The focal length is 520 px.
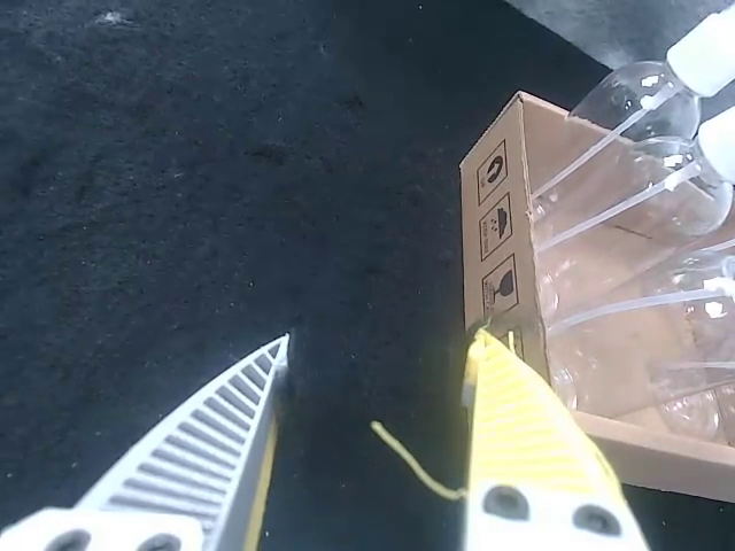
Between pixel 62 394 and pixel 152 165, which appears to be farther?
pixel 152 165

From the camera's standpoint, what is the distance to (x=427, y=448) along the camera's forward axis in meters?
0.199

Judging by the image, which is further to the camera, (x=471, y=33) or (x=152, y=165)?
(x=471, y=33)

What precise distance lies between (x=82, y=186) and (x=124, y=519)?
0.159 m

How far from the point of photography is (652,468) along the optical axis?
0.187m

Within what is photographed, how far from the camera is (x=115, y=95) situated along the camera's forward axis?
0.736 ft

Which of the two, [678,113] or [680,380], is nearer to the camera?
[678,113]

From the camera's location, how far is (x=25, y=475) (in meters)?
0.149

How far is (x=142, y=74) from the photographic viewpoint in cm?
23.6

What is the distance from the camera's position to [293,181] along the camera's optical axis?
23.8 centimetres

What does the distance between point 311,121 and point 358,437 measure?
0.154m

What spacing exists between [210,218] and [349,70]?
5.19 inches

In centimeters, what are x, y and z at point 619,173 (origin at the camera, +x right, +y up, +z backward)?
(10.5, 3.8, -20.8)

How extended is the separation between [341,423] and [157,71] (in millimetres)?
176

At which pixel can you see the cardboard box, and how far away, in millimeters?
[502,230], 220 millimeters

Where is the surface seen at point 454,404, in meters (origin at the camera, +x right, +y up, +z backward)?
(0.040, -0.055, -0.212)

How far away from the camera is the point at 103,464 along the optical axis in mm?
158

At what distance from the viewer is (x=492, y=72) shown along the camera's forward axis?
0.346 metres
